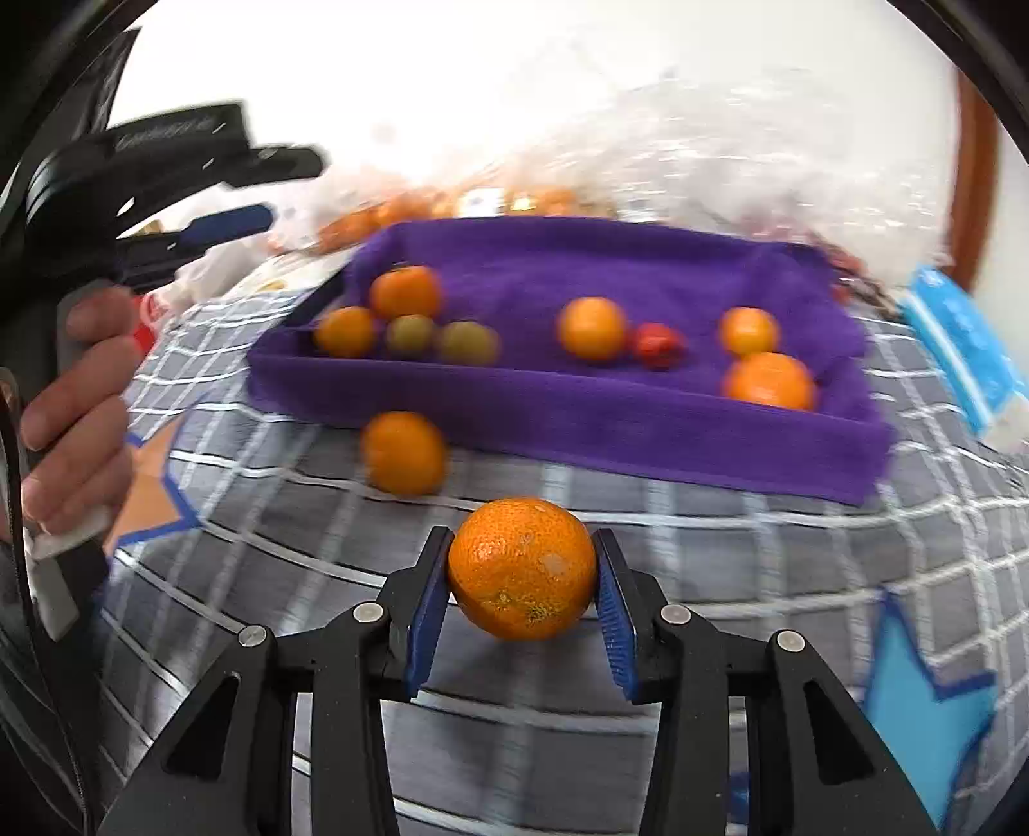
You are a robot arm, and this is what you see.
If the gripper picked up the tray at (579, 425), would it bring it closer to the camera or farther from the camera to place it at the orange at (523, 570)? closer
Down or up: in the picture, where is the orange at (523, 570) compared with the tray at (579, 425)? down
Would the orange at (523, 570) turn out narrow enough for fingers spreading to 7.1 centimetres? Reply YES or NO. YES
